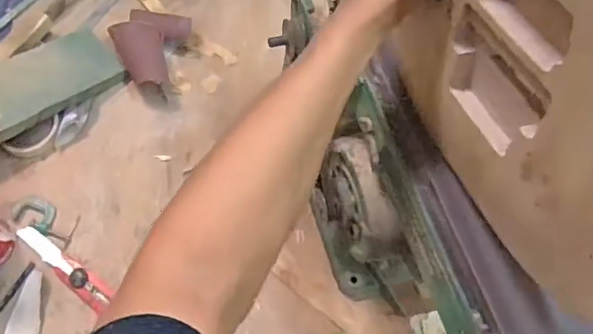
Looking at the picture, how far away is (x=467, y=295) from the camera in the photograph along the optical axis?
0.469m

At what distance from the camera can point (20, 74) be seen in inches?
29.14

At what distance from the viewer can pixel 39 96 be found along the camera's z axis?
0.732 metres

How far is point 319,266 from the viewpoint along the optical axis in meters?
0.727

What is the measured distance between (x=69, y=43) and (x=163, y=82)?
0.172 metres

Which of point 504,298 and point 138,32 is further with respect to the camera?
point 138,32

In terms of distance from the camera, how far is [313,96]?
0.364 m

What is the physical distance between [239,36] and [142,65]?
0.557 feet

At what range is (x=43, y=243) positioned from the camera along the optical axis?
692 millimetres

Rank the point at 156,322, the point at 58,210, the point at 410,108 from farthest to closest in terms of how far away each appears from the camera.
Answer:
the point at 58,210 > the point at 410,108 > the point at 156,322

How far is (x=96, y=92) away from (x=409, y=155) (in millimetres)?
481

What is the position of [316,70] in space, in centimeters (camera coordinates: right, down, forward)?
(1.2, -6.6, 36.7)

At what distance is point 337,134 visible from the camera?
0.623m

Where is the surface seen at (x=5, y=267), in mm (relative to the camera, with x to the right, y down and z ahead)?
(-374, 129, 676)

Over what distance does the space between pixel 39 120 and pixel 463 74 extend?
1.848 ft

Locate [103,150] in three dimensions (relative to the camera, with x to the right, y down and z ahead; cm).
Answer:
(-28.0, -2.4, 76.3)

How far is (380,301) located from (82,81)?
516mm

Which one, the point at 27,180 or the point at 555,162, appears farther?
the point at 27,180

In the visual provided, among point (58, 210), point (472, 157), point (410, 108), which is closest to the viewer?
point (472, 157)

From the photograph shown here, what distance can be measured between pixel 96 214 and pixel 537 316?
20.81 inches

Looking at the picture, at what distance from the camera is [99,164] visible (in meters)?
0.755

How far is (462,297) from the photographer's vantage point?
1.543 ft

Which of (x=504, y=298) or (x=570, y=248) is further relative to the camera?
(x=504, y=298)
